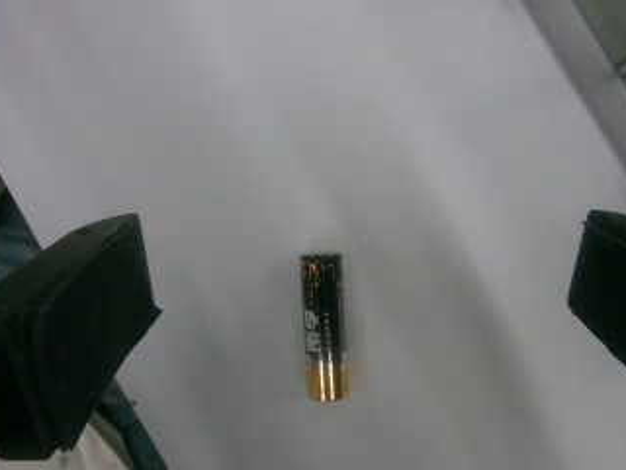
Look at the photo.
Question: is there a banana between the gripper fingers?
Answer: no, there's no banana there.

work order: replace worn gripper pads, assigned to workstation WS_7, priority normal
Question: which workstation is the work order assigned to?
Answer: it's assigned to workstation WS_7.

Question: Let me know the depth of point (315,265). Roughly is fine.
Answer: 139 millimeters

Question: Looking at this photo, would you say point (462,63) is nearer to the camera than point (599,228)?
Answer: no

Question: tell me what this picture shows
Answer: a black and gold cylindrical battery lies on a pale surface between two dark gripper fingers.

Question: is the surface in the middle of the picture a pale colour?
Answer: yes, it's a pale whitish grey.

Question: closer one? point (40,228) / the black battery located at (323,328)
Answer: the black battery located at (323,328)

